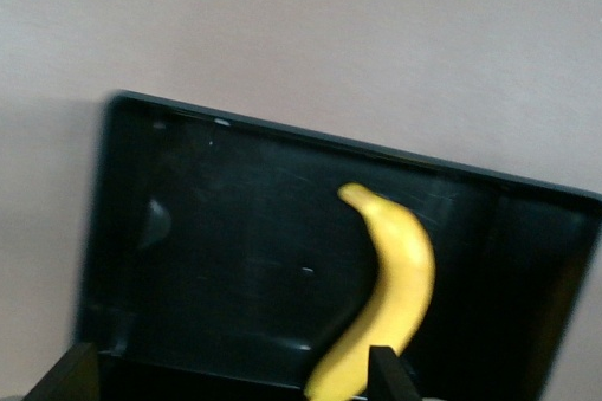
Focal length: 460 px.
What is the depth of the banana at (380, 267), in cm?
38.6
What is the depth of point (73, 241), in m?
0.38
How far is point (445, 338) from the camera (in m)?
0.41
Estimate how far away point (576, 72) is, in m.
0.36
